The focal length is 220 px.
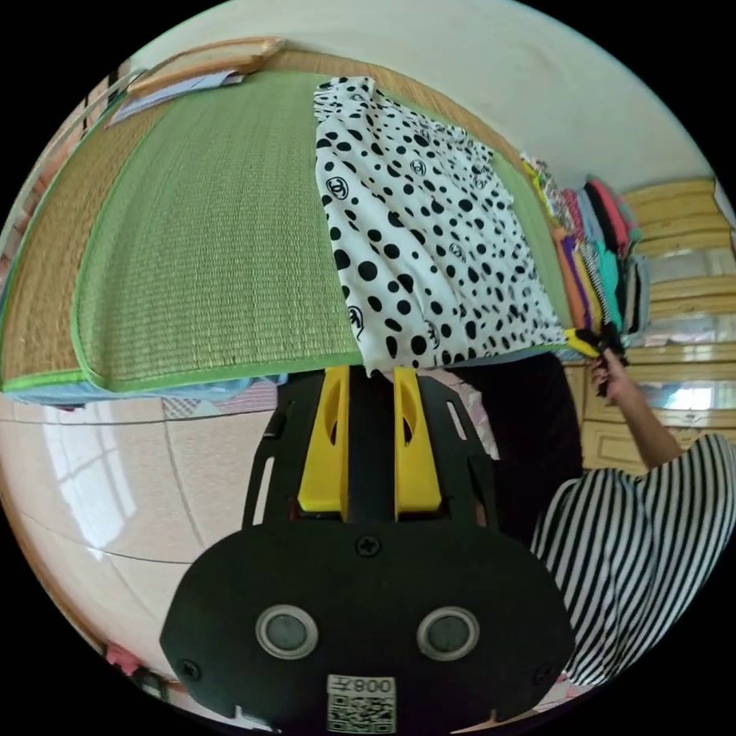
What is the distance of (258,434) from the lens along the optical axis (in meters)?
0.847

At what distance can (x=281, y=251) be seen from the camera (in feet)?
0.859

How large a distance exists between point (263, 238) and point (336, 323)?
0.513ft

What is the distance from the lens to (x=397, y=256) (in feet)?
1.016

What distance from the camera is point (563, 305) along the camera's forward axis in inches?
24.20

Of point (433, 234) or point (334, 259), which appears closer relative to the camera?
point (334, 259)

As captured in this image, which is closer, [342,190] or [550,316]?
[342,190]

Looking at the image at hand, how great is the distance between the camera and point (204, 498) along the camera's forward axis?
74.9cm

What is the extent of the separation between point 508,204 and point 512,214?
0.031 metres

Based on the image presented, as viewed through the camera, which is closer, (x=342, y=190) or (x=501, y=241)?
(x=342, y=190)

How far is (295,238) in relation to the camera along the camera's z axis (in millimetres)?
270

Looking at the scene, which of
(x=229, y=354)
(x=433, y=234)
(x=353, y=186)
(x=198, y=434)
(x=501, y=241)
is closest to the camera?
(x=229, y=354)

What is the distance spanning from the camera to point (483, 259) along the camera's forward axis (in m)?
0.423

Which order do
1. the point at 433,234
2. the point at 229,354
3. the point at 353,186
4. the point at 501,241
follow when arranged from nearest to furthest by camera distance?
the point at 229,354
the point at 353,186
the point at 433,234
the point at 501,241

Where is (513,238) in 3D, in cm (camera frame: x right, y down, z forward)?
(40.5, -36.7, 48.8)

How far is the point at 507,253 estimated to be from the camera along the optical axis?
0.468 m

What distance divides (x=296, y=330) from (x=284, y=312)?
28 millimetres

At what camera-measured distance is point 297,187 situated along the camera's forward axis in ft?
0.889

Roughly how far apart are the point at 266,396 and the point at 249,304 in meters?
0.693

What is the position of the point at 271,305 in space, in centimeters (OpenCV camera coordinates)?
(-11.8, -7.7, 25.4)

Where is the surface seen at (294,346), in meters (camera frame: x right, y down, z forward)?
(-0.089, -0.027, 0.261)

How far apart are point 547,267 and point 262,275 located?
2.807ft

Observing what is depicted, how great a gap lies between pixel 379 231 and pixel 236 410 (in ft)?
2.736
